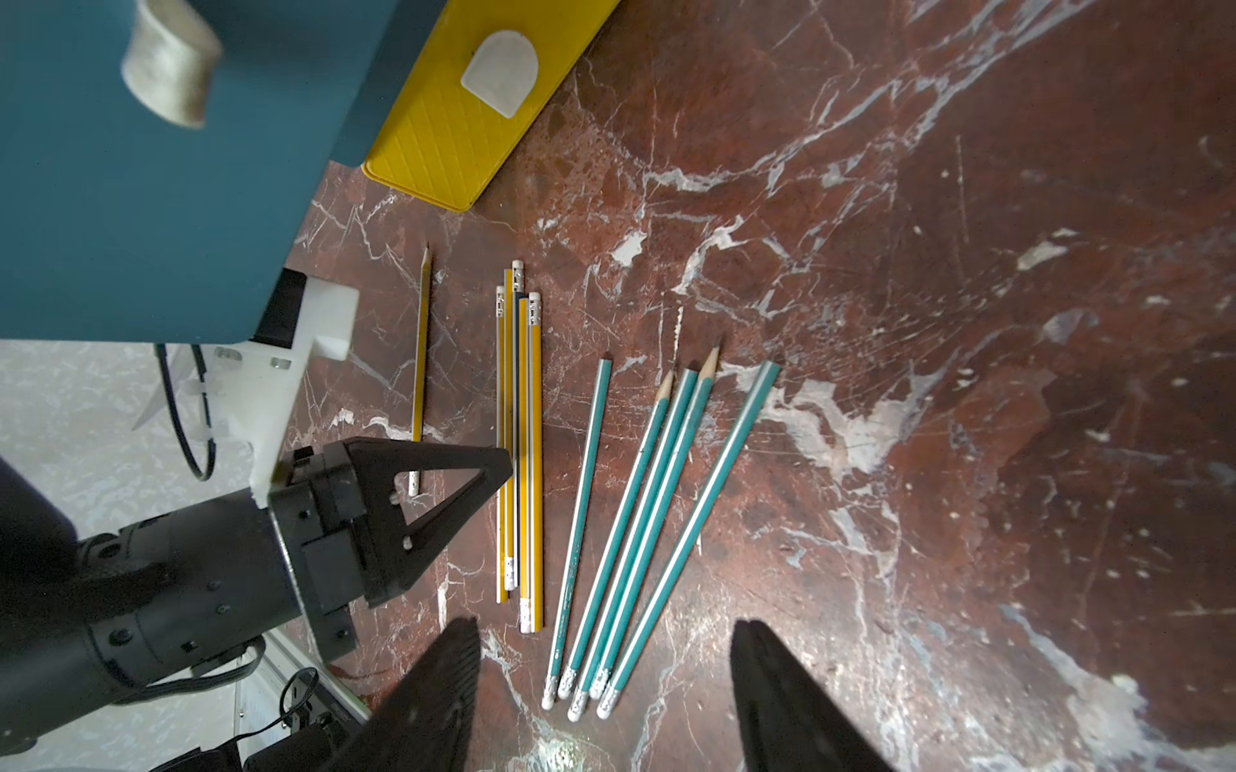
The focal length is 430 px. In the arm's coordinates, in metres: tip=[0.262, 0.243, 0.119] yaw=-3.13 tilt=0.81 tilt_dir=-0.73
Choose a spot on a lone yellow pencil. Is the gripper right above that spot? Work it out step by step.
Lone yellow pencil: at (419, 373)
Spot straight below the gripper: (769, 527)
Error right in the picture ≈ -0.260 m
Error up in the picture ≈ 0.071 m
Picture right, in the arm's axes = (cos(yaw), sin(yaw)) = (cos(-3.13), sin(-3.13)) = (-1.000, -0.012)
Picture up, in the arm's axes = (-sin(yaw), cos(yaw)) = (0.012, -1.000)
Move = error right * picture right + error up * picture up = -0.260 * (-1.000, -0.012) + 0.071 * (0.012, -1.000) = (0.261, -0.068) m
New position = tip + move = (0.262, 0.243) + (0.261, -0.068) = (0.523, 0.175) m
Distance to move = sqrt(0.261^2 + (-0.068)^2) = 0.270 m
Lined up (within 0.02 m)? 0.270 >= 0.02, so no
